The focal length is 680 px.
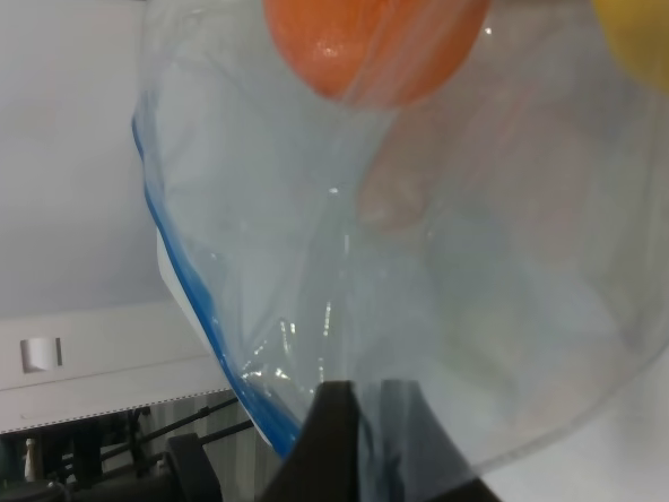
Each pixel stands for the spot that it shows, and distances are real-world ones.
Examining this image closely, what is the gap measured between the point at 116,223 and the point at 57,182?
95 mm

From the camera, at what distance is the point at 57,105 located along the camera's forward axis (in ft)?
2.775

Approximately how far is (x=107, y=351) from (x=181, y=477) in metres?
1.005

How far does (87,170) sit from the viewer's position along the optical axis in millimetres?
899

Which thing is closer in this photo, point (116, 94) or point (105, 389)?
point (116, 94)

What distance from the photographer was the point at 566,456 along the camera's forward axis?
0.269 m

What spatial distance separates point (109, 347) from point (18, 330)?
187 mm

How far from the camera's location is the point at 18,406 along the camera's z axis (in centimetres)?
153.3

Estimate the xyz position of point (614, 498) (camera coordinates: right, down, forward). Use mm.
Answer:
(102, 90, 248)

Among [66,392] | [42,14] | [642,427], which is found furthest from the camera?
[66,392]

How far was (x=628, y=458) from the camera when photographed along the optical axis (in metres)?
0.240

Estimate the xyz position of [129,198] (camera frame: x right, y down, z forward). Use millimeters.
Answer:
(-280, -72, 938)

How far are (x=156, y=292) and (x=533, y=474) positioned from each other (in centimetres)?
81.9

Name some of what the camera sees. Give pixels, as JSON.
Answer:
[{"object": "blue strip", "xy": [209, 318]}]

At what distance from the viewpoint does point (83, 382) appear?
155.4 cm

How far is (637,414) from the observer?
235 millimetres

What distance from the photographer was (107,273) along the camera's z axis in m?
0.985

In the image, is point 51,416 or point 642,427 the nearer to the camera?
point 642,427
